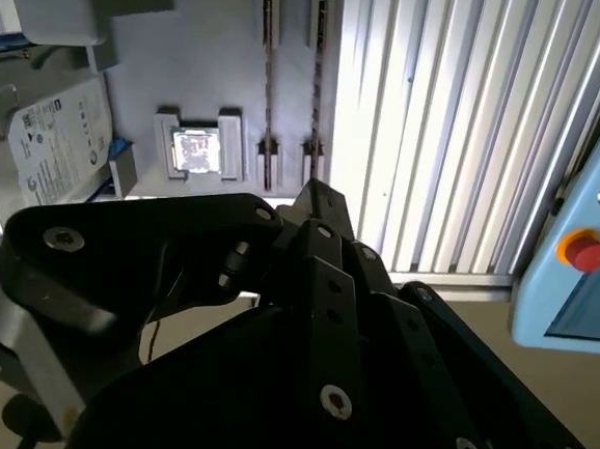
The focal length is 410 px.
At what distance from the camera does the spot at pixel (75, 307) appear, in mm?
The spot at pixel (75, 307) sits about 67 mm away.
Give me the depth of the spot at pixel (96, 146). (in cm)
Close to 28.3 cm.
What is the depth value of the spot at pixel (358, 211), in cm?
Roughly 36.8 cm.
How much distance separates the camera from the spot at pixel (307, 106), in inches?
I'd say 12.3 in.
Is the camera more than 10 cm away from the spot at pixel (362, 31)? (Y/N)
Y
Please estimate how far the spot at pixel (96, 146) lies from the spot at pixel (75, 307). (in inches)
Best guess: 9.8 in.
